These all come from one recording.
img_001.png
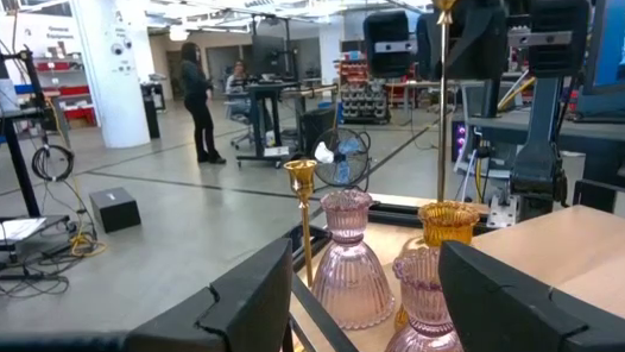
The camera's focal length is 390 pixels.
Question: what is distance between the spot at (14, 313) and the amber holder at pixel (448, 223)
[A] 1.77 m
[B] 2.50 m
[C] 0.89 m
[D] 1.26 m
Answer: B

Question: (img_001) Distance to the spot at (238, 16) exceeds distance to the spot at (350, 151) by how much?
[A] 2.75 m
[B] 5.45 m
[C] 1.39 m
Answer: C

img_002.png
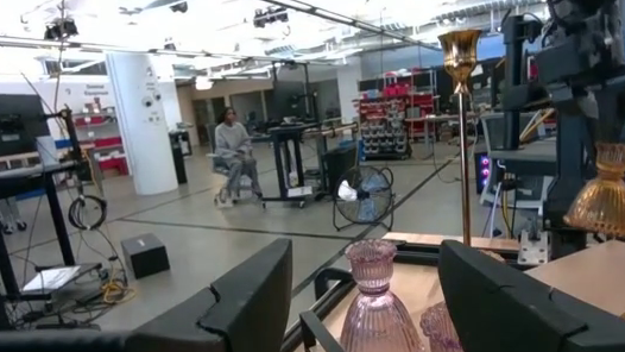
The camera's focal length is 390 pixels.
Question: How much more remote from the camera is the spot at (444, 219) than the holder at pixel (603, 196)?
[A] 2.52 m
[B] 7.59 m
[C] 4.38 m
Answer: A

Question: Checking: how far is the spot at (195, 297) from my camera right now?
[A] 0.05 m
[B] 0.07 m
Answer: B

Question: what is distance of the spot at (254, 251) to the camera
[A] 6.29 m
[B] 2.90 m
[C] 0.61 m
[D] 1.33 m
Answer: B

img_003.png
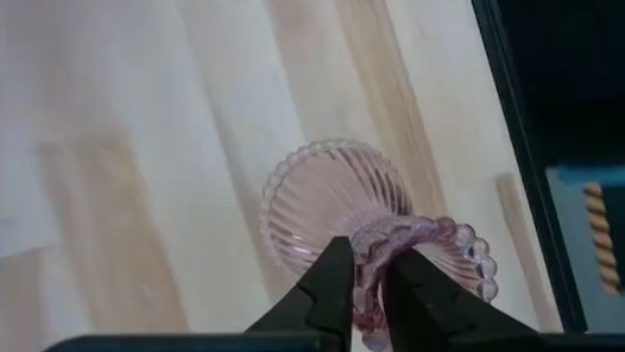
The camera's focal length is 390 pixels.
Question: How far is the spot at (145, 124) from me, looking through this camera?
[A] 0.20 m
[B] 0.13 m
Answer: A

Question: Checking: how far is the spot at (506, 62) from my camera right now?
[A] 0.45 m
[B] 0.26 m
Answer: B

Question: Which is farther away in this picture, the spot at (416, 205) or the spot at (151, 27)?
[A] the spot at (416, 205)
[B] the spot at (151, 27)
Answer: A

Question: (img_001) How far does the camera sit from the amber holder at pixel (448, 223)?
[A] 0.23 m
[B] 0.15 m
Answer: A

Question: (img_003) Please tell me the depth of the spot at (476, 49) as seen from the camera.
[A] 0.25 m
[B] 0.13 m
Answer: A

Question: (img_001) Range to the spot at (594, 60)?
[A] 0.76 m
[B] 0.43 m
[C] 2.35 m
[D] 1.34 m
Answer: A

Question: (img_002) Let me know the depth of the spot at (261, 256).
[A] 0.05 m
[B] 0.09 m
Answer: B

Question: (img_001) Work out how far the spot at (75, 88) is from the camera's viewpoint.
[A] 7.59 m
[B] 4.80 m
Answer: B

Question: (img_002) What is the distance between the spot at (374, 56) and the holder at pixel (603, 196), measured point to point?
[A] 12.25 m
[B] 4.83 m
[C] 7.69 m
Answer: B

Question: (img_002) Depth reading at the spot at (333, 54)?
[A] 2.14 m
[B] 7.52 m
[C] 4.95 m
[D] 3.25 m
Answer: C

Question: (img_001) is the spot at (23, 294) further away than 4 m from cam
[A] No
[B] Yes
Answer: A

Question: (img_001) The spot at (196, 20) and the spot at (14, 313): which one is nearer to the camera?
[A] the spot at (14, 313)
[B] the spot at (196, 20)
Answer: A

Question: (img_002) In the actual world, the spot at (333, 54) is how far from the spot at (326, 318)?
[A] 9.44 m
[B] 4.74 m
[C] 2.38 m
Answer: B

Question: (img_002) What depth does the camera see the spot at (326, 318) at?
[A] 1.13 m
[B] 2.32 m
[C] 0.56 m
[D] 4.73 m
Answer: C

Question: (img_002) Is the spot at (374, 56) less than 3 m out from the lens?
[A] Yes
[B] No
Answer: B

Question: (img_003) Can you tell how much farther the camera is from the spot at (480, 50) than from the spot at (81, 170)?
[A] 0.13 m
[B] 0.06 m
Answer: B

